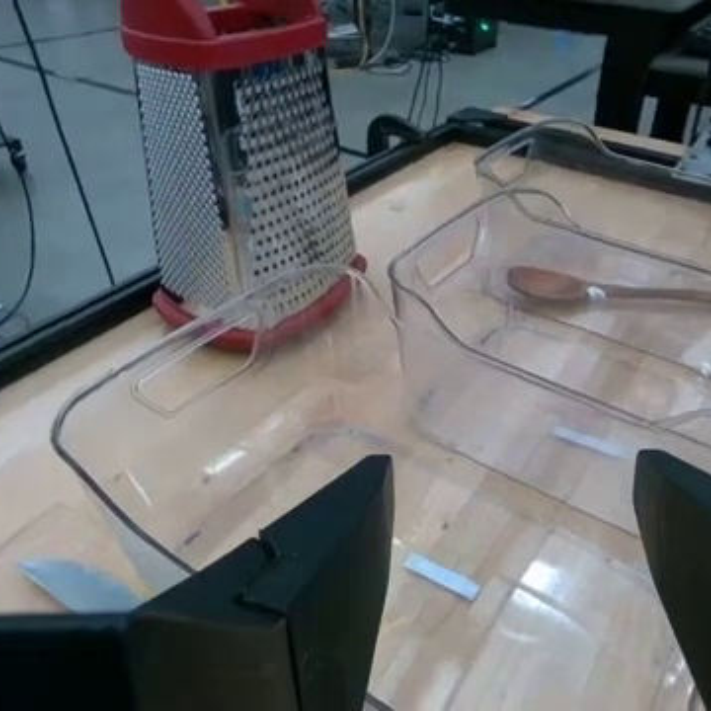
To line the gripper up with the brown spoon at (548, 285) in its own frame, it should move 71 millimetres to the right and 68 millimetres down.
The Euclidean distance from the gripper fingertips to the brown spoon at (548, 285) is 444 millimetres.
